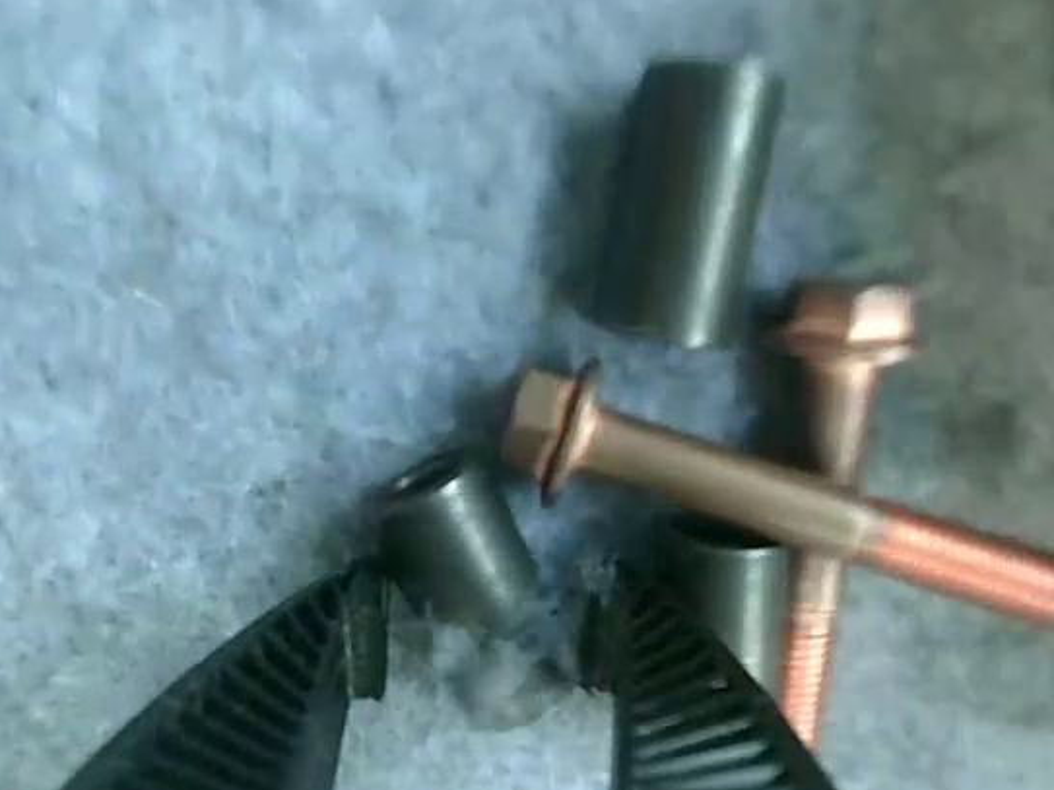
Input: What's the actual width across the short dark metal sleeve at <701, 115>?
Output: 18 mm
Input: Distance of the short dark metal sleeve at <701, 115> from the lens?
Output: 102 mm
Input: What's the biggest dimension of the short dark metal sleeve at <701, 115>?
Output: 32 mm
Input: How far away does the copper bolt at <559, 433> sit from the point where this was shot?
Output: 110 mm
